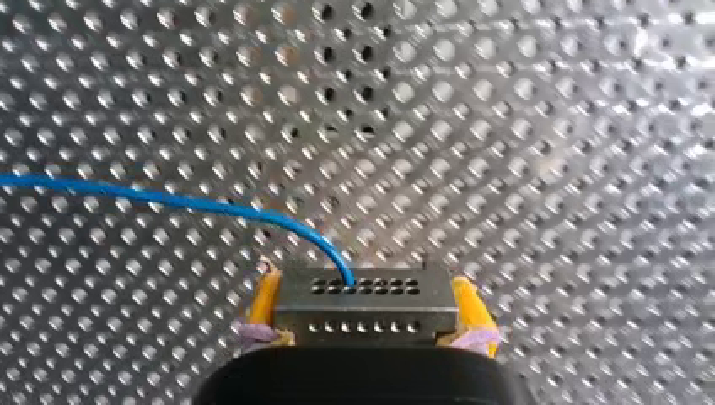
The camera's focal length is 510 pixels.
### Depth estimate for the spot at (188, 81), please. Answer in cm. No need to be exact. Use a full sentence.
Measured from the camera, the spot at (188, 81) is 26cm away.

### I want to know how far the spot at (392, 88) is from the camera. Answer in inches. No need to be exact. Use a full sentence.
In camera coordinates, the spot at (392, 88) has a depth of 10in.

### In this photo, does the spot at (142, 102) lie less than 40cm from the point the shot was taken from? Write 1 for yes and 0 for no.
1

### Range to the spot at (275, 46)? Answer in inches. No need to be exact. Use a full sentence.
In camera coordinates, the spot at (275, 46) has a depth of 10in.

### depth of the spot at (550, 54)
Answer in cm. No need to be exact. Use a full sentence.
Along the camera's viewing axis, the spot at (550, 54) is 24cm out.

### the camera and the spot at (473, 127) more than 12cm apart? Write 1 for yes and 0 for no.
1

